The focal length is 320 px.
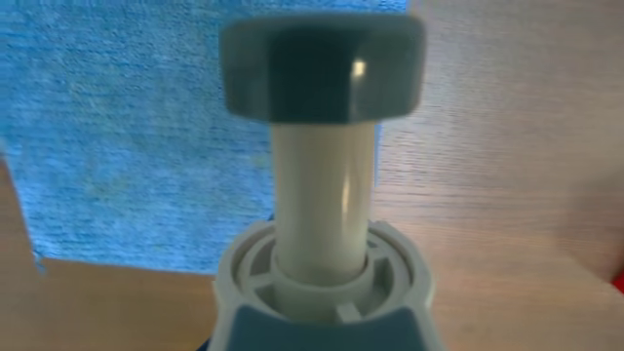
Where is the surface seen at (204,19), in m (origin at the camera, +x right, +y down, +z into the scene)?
(-0.068, -0.105, 0.211)

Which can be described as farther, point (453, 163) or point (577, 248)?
point (577, 248)

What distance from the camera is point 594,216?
0.877ft

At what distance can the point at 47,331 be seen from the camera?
0.32 m

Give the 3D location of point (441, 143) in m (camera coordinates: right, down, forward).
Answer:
(0.105, -0.026, 0.245)

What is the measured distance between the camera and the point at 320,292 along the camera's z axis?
8.3cm

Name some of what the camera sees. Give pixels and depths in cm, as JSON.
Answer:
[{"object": "blue cloth", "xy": [128, 136], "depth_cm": 24.0}]

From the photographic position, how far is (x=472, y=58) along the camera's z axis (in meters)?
0.22

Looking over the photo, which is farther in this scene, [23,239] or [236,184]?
[23,239]

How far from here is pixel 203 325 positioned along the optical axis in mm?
314

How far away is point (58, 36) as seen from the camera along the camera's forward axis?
214mm

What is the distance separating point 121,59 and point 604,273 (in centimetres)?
44.4

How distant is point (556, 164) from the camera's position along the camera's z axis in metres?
0.25

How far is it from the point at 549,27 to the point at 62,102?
0.35 m

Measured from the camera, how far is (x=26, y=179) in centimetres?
25.3

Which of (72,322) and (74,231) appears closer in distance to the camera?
(74,231)

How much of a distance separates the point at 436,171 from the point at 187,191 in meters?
0.20

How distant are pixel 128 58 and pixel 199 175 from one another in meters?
0.10
